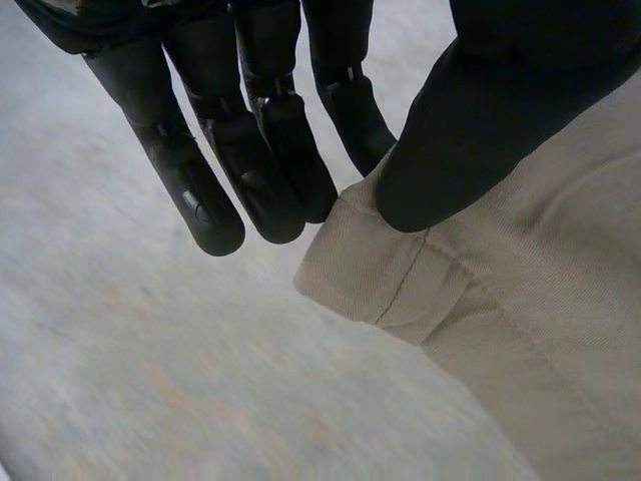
Q1. Estimate how far from the lens the spot at (x=23, y=460) is. Roughly is fine. Say it as you would aloud.
A1. Twenty-one inches

Q2. The spot at (x=116, y=330) is how far from the camera? Roughly is fine. Say it as you would aloud.
A2. Twenty-three inches

Q3. The spot at (x=459, y=444) closer than the spot at (x=19, y=144)?
A3. Yes

Q4. What's the distance from my viewpoint to the spot at (x=23, y=148)? Roughly is fine. Say it as you would aloud.
A4. Thirty inches

Q5. What distance separates the spot at (x=397, y=131) from the camera? Roughly is fine. Say it as you would aloud.
A5. Twenty-five inches

Q6. Find out if the spot at (x=23, y=157) is farther than 38 inches from the camera
A6. No

Q7. How long would a straight line from the spot at (x=23, y=460) to the spot at (x=23, y=148) be? Roughly is fine. Say it as you would aloud.
A7. Twenty-two inches

